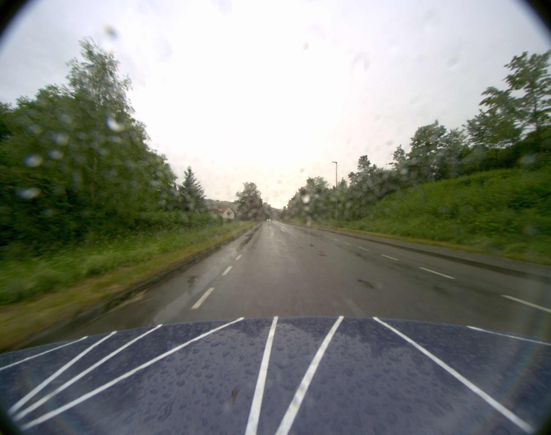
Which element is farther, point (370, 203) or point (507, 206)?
point (370, 203)

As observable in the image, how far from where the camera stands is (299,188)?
5643 cm

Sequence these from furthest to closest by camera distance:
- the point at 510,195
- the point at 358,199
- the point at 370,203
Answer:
the point at 358,199, the point at 370,203, the point at 510,195

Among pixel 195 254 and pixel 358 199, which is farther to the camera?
pixel 358 199

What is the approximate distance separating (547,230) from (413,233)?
4.60 metres

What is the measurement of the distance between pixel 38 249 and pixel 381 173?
27130 millimetres

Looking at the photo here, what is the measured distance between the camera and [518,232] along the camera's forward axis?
7.02m

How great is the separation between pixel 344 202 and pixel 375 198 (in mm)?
6643

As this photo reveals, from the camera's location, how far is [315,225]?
3289cm

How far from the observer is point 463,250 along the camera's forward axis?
7.37 meters

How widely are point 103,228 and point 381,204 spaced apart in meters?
23.0

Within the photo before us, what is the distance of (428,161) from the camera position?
22396 mm

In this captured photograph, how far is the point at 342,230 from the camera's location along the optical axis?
19.7 m

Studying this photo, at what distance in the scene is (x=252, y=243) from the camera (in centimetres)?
1271

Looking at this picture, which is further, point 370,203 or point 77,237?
point 370,203

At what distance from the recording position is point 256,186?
7392cm

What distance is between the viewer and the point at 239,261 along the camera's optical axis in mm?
7618

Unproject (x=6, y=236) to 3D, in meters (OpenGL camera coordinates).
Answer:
(-7.98, -0.50, -5.73)

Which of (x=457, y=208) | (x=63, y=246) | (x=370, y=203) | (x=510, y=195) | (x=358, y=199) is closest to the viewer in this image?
(x=63, y=246)

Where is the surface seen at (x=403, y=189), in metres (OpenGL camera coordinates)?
(15.33, 3.67, -23.34)

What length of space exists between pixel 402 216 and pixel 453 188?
5545mm

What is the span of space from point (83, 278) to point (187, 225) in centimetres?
1322

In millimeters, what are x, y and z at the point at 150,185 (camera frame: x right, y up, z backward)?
(-6495, 1742, -9940)
